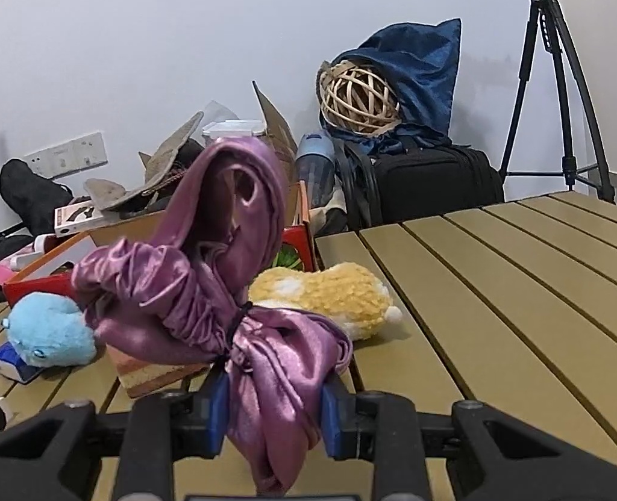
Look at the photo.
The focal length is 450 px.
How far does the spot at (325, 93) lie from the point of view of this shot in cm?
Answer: 101.5 cm
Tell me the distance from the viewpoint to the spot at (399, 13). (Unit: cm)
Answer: 107.4 cm
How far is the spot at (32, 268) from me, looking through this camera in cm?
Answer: 46.0 cm
